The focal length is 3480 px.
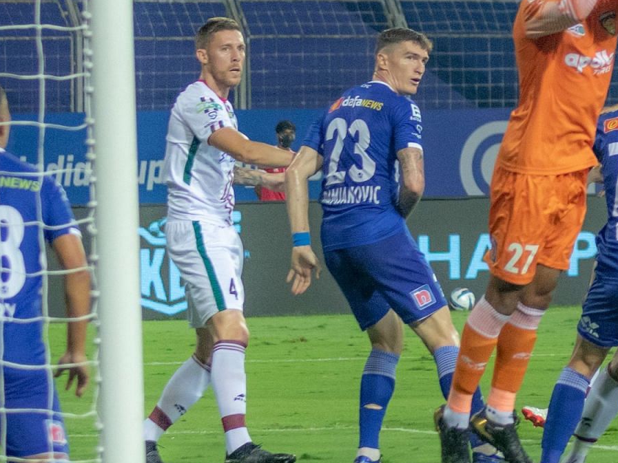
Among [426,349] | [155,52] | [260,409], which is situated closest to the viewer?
[260,409]

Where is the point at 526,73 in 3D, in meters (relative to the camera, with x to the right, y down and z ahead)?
(0.85, -0.62, 13.58)

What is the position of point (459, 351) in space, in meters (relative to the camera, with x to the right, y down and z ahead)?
(0.61, 0.49, 14.20)

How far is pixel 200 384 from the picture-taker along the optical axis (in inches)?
601

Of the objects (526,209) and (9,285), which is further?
(526,209)

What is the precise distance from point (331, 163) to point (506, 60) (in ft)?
81.3

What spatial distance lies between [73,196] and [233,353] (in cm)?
1910

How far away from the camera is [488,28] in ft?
150

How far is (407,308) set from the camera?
1479 cm

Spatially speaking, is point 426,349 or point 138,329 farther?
point 426,349

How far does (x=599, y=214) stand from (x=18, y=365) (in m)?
23.2

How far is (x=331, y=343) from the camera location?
2752 centimetres

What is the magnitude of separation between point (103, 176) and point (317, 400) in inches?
466

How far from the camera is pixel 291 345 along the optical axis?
2722 cm

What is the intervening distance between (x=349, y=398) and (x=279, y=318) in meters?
10.5

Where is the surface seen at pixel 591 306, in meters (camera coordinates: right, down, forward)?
(1.04, 0.28, 12.82)

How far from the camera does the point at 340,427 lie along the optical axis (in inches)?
716

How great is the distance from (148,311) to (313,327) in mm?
1553

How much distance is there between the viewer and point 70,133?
109 ft

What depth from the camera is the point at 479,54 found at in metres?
40.1

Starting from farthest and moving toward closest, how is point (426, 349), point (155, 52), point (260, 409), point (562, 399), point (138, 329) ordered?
point (155, 52)
point (426, 349)
point (260, 409)
point (562, 399)
point (138, 329)

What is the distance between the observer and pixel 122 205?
9001 mm

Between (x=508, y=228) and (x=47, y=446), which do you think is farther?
(x=508, y=228)
